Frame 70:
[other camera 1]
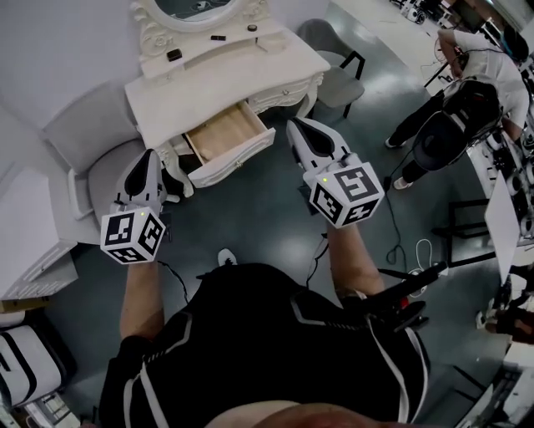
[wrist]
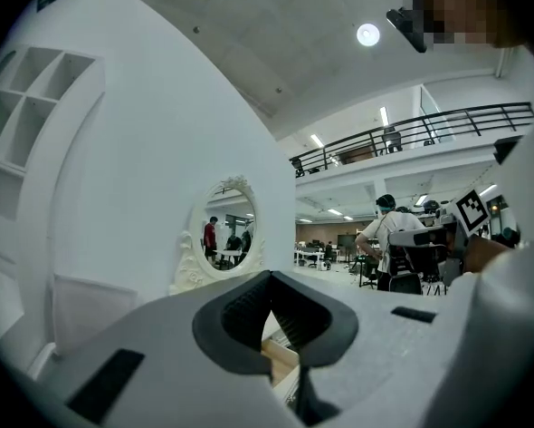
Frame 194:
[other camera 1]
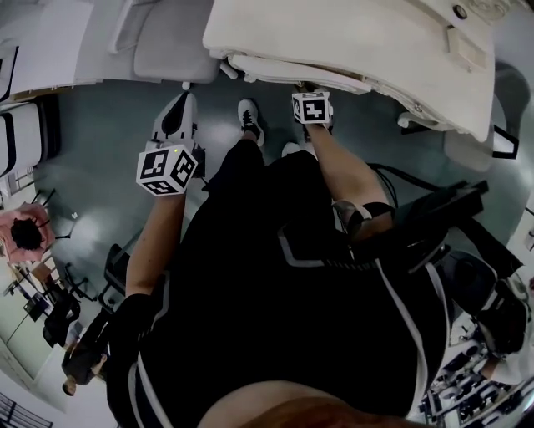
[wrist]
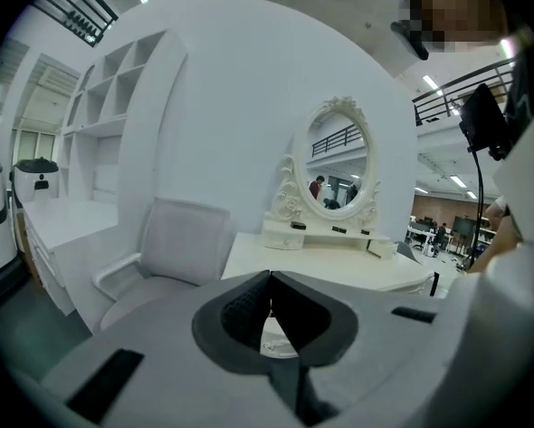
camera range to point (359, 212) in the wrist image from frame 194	72 cm
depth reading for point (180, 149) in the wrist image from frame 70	70 cm
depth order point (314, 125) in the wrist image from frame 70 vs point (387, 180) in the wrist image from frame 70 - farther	Point (314, 125) in the wrist image from frame 70
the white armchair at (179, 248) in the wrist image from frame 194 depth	62 cm
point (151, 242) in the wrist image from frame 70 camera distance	59 cm
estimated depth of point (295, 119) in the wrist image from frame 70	418 cm
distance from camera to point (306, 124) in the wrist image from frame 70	396 cm
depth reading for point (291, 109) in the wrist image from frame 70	411 cm
